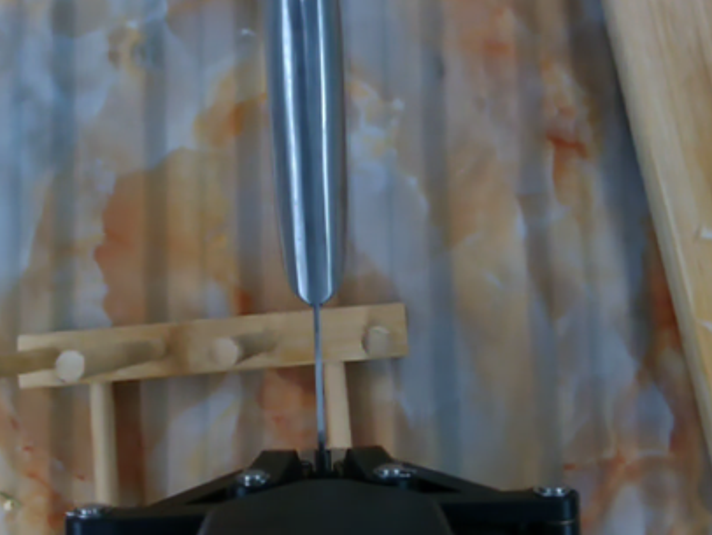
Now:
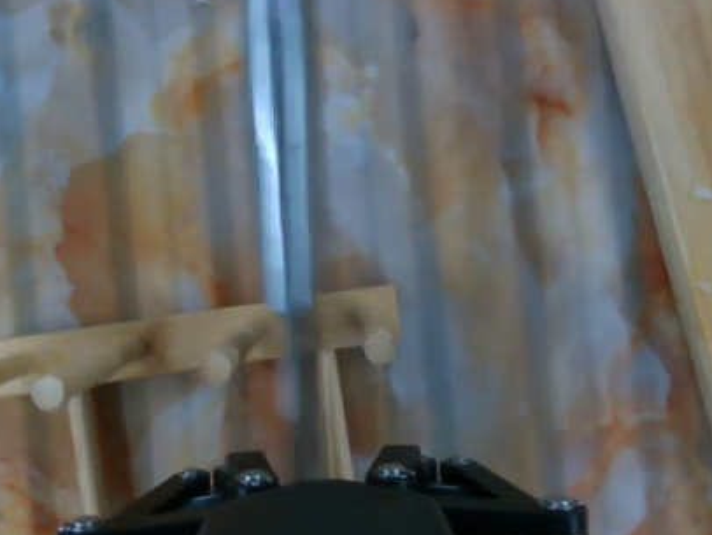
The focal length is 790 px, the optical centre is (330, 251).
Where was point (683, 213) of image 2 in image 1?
[689, 252]
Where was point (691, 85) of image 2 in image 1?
[701, 132]
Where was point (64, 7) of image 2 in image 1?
[122, 33]
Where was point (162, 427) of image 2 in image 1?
[178, 426]
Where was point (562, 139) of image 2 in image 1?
[576, 178]
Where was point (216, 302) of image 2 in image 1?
[239, 311]
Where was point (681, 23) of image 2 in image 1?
[693, 74]
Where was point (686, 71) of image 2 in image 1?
[697, 118]
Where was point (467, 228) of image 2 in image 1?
[481, 257]
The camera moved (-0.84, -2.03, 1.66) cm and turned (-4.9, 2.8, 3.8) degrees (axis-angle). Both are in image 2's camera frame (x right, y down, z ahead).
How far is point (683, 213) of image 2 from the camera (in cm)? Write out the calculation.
In image 1: (689, 252)
Lens distortion: small
Corrected for the turn = (689, 252) rotated by (4.9, -2.8, -3.8) degrees = (642, 163)
Shift in y = 163 - 213 = -50 px
Pixels from centre = 163 - 251 = -88 px
Depth = (focal length * move down - pixels from centre * move ahead) / shift = (790 * (-2.03) - (-88) * 1.66) / (-50) = (-1603.7 - (-146.08)) / (-50) = -1457.62 / (-50) = 29.2 cm
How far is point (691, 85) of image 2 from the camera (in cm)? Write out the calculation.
In image 1: (701, 132)
Lens distortion: small
Corrected for the turn = (701, 132) rotated by (4.9, -2.8, -3.8) degrees = (650, 42)
Shift in y = 42 - 85 = -43 px
Pixels from centre = 42 - 251 = -209 px
Depth = (focal length * move down - pixels from centre * move ahead) / shift = (790 * (-2.03) - (-209) * 1.66) / (-43) = (-1603.7 - (-346.94)) / (-43) = -1256.76 / (-43) = 29.2 cm
